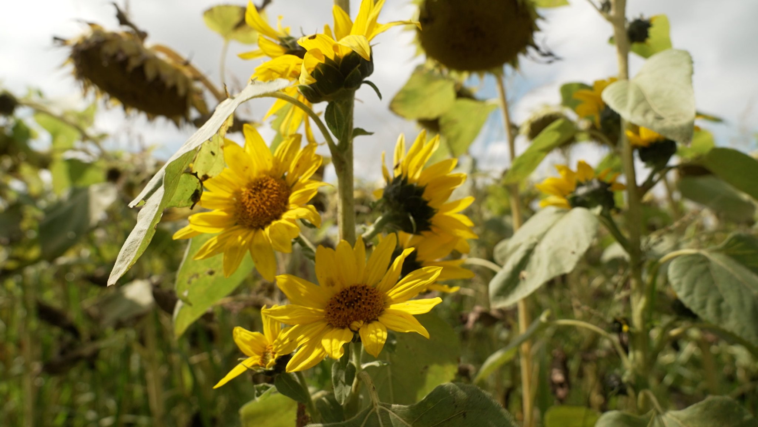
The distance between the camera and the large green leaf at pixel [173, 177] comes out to 31.7 cm.
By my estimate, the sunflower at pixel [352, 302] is 36.8 cm from the camera.
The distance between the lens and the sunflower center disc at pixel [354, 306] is 36.4 cm.
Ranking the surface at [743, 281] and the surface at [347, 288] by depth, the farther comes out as the surface at [743, 281].
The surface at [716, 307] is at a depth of 48.8 cm.
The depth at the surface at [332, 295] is 37.3 cm.
